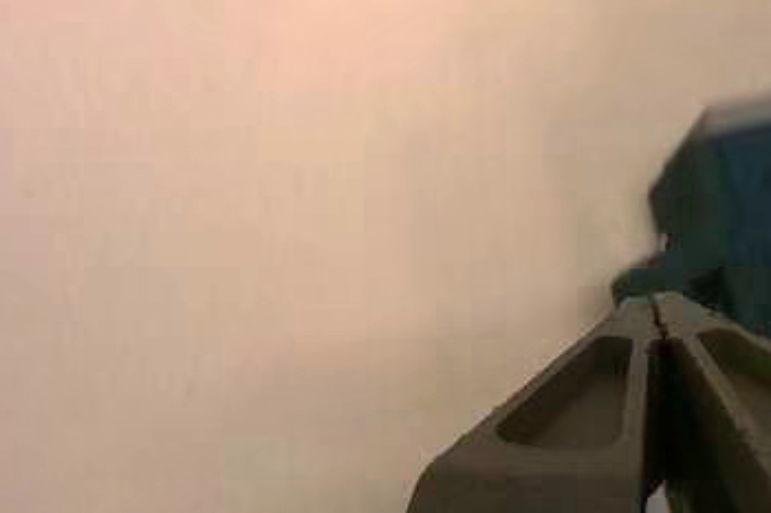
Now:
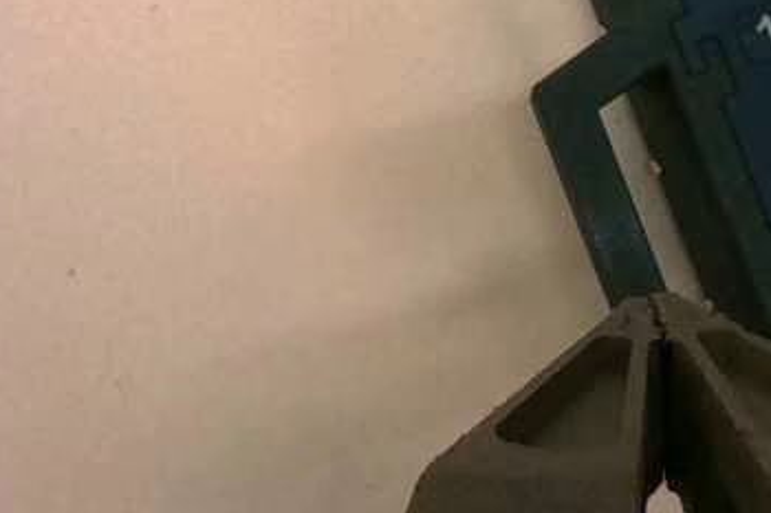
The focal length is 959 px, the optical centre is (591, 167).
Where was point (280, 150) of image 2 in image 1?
[377, 306]
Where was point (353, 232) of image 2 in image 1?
[428, 384]
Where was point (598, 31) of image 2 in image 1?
[662, 242]
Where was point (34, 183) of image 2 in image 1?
[165, 307]
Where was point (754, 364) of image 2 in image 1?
on the gripper
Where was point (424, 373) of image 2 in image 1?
out of view
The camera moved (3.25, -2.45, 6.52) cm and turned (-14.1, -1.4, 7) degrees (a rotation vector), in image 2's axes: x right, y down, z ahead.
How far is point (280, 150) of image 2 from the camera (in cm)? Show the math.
In image 1: (377, 306)
Lens distortion: small
Without the rotation = (377, 306) rotated by (14.1, 1.4, -7) degrees = (407, 93)
Parallax in x = 407 − 280 = 127 px
Pixels from centre = 407 − 591 = -184 px
Depth = (focal length × move right − pixels from centre × move ahead) ÷ parallax = (959 × 3.25 − (-184) × 6.52) ÷ 127 = (3116.75 − (-1199.68)) ÷ 127 = 4316.43 ÷ 127 = 34.0 cm
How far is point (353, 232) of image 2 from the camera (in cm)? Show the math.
In image 1: (428, 384)
Lens distortion: small
Without the rotation = (428, 384) rotated by (14.1, 1.4, -7) degrees = (469, 161)
Parallax in x = 469 − 353 = 116 px
Pixels from centre = 469 − 591 = -122 px
Depth = (focal length × move right − pixels from centre × move ahead) ÷ parallax = (959 × 3.25 − (-122) × 6.52) ÷ 116 = (3116.75 − (-795.44)) ÷ 116 = 3912.19 ÷ 116 = 33.7 cm
